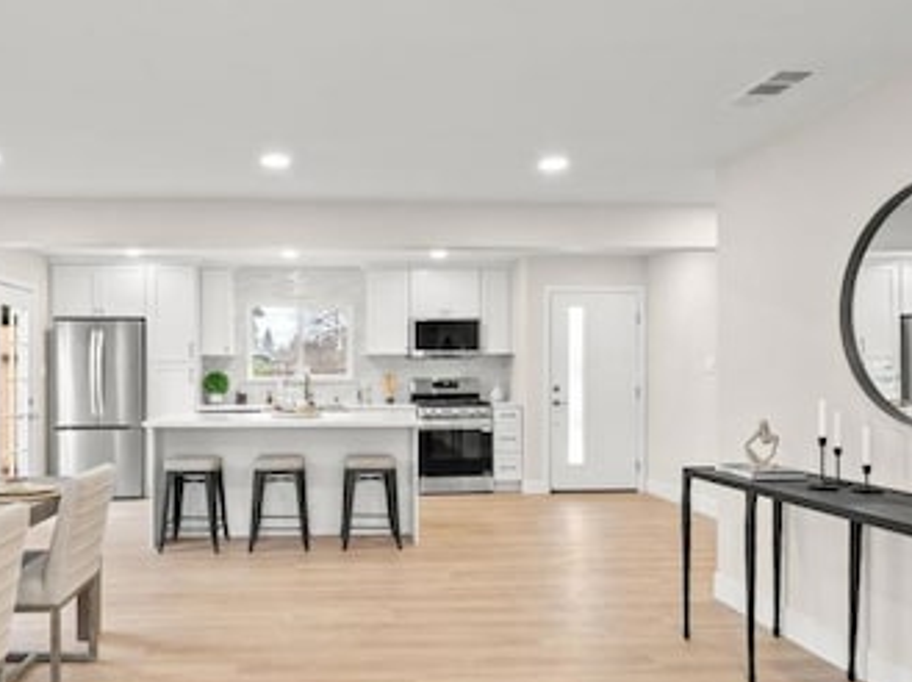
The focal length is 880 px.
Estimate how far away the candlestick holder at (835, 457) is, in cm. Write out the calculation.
Edge pixels: (834, 442), (825, 491)
Physical span: about 19.3 cm
Span in pixels = sqrt((834 - 825)^2 + (491 - 442)^2) = 50 px
Depth = focal length * physical span / span in pixels = 880 * 19.3 / 50 = 339.7 cm
